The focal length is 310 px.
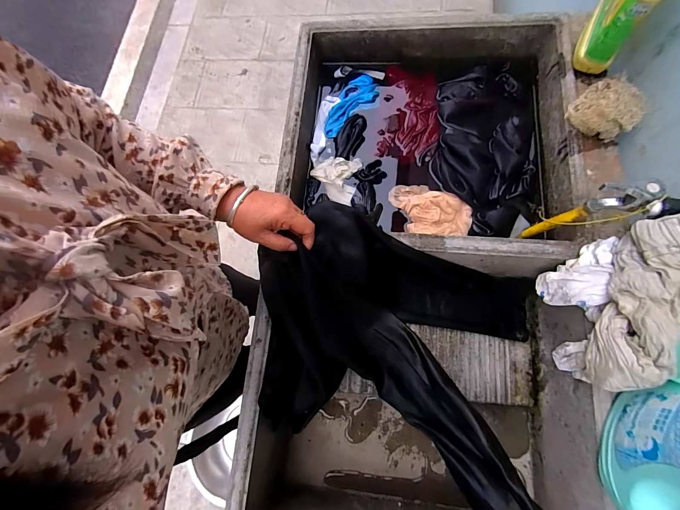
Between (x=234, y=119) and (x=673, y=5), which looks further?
(x=234, y=119)

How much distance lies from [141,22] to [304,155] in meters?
1.946

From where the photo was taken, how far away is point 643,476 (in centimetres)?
35.1

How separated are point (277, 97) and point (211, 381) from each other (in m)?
1.392

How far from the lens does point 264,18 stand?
1.597m

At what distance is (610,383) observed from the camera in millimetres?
397

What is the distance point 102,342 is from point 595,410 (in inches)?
23.13

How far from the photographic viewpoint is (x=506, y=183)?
2.019 feet

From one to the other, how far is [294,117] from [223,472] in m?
1.099

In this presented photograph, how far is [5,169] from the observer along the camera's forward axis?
0.595 ft

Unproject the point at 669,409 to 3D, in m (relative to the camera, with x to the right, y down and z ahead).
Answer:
(0.377, 0.176, 0.359)

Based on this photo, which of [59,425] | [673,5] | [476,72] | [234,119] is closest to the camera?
[59,425]

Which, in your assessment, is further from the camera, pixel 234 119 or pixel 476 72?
pixel 234 119

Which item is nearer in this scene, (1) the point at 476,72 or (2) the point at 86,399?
(2) the point at 86,399

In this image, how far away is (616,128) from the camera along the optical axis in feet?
1.668

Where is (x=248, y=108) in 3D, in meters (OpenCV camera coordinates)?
(-0.439, -0.700, 1.508)

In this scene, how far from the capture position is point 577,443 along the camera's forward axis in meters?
0.467

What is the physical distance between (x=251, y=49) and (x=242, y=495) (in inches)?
71.01

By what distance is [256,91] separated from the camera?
4.975 feet

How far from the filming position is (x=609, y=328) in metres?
0.405

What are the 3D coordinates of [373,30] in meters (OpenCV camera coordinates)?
(0.069, -0.466, 0.653)

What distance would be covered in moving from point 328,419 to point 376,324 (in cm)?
28.8

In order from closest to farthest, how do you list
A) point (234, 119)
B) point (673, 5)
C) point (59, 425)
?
point (59, 425) → point (673, 5) → point (234, 119)
